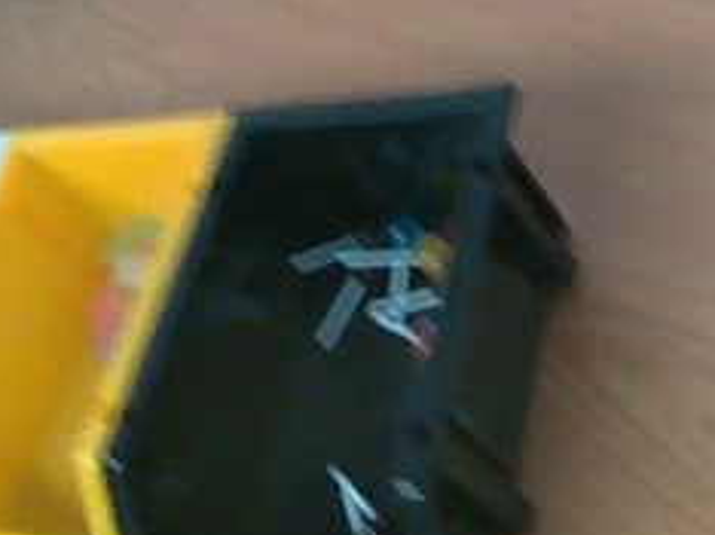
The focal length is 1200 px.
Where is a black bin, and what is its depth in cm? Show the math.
Location: (313, 466)
Endpoints: (156, 326), (529, 392)
Size in the image = sqrt((529 - 156)^2 + (392 - 326)^2) = 379 px
Physical size: about 12.8 cm
Distance = focal length * physical size / size in the image = 1200 * 12.8 / 379 = 40.5 cm
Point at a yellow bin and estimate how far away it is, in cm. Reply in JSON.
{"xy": [1, 405], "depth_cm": 48.4}
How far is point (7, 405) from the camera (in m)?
0.49
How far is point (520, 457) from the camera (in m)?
0.40
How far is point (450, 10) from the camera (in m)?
0.56
